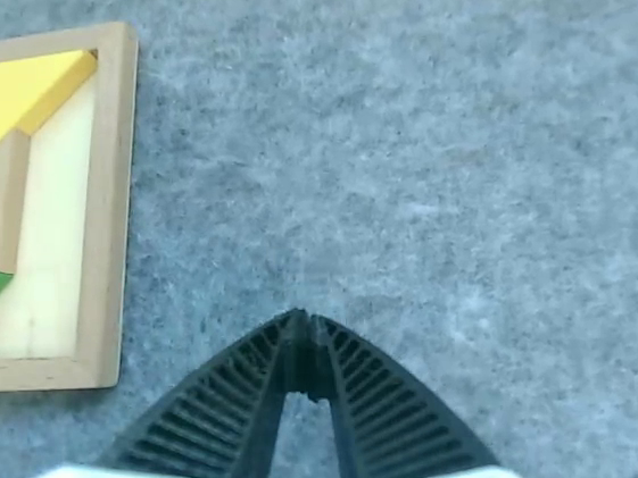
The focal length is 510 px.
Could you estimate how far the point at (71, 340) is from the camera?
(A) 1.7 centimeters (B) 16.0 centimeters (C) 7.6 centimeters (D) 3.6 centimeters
B
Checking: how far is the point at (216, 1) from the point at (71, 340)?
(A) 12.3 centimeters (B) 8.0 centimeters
A
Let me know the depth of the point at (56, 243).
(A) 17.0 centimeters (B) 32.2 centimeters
A
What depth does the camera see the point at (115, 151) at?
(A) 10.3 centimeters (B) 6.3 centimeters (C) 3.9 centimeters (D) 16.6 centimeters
D
